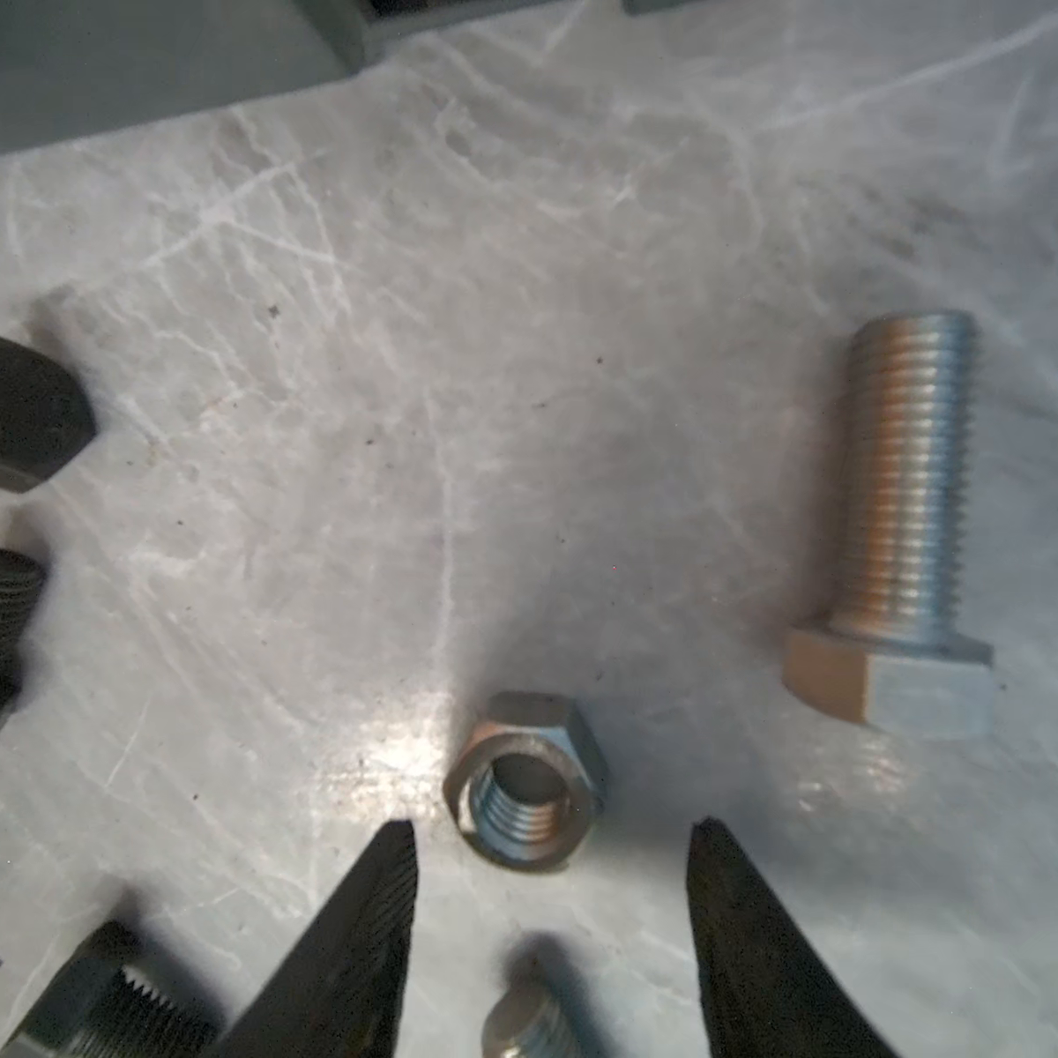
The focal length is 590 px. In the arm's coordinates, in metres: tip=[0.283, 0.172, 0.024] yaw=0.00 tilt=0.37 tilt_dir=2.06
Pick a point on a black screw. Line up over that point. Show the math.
Black screw: at (97, 1016)
Going straight down, the gripper lands at: (545, 848)
Error right in the image ≈ -0.085 m
Error up in the image ≈ -0.039 m
Image right, in the arm's axes = (cos(yaw), sin(yaw)) = (cos(0.00), sin(0.00)) = (1.000, 0.000)
Image up, in the arm's axes = (-sin(yaw), cos(yaw)) = (0.000, 1.000)
Move = error right × image right + error up × image up = -0.085 × (1.000, 0.000) + (-0.039) × (0.000, 1.000) = (-0.085, -0.039) m
New position = tip + move = (0.283, 0.172) + (-0.085, -0.039) = (0.198, 0.133) m
Distance to move = √((-0.085)² + (-0.039)²) = 0.094 m
Already lined up (within 0.02 m)? 0.094 ≥ 0.02, so no
